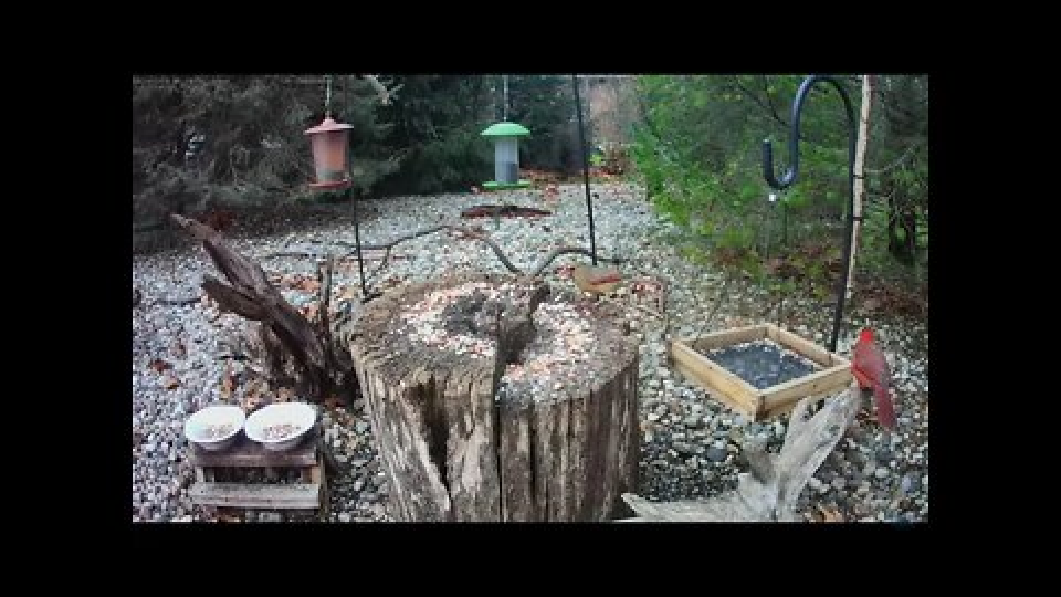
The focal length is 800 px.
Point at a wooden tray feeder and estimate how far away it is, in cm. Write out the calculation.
Location: (746, 390)
Edges: (673, 361), (849, 381)
Size in the image = √((849 - 673)² + (381 - 361)²) = 177 px
Real size ≈ 35.7 cm
Distance = focal length × real size / size in the image = 800 × 35.7 / 177 = 161.4 cm
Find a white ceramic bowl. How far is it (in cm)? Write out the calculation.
Location: (281, 425)
Edges: (246, 432), (314, 416)
Size in the image = √((314 - 246)² + (432 - 416)²) = 70 px
Real size ≈ 13.5 cm
Distance = focal length × real size / size in the image = 800 × 13.5 / 70 = 154.3 cm
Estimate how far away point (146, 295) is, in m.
1.744
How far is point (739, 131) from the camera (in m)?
1.897
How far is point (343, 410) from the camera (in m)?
1.797
